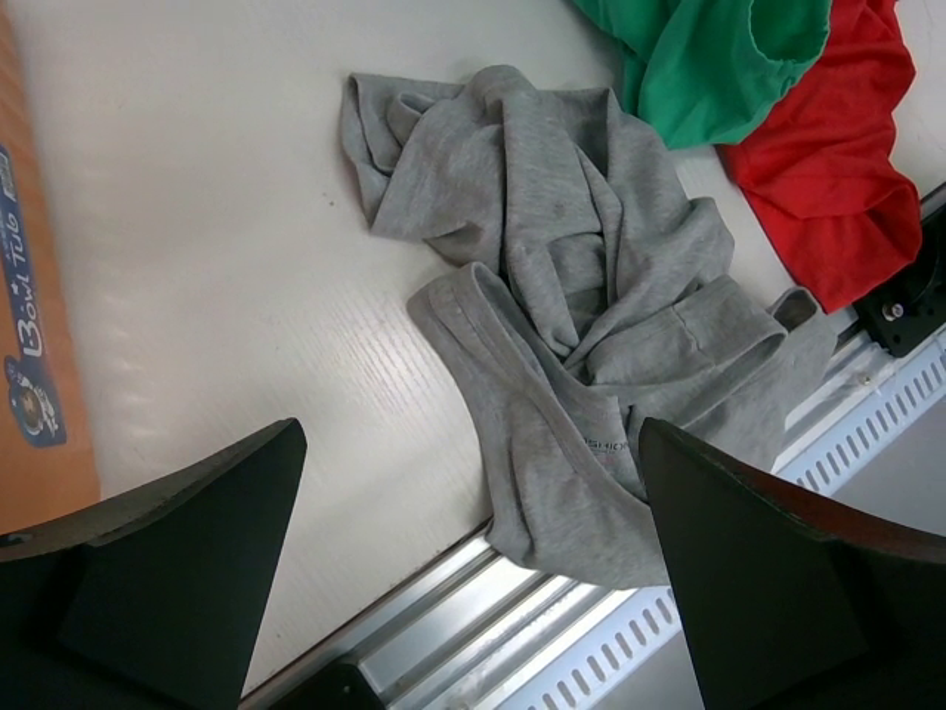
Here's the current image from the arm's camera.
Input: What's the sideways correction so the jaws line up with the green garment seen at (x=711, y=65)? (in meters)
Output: Just about 0.136 meters right.
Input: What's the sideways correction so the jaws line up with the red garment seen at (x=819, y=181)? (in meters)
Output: Just about 0.240 meters right.
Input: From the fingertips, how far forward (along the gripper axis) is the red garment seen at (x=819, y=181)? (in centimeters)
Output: The red garment seen at (x=819, y=181) is 27.1 centimeters ahead.
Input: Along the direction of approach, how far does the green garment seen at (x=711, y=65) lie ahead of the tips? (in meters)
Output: 0.260 meters ahead.
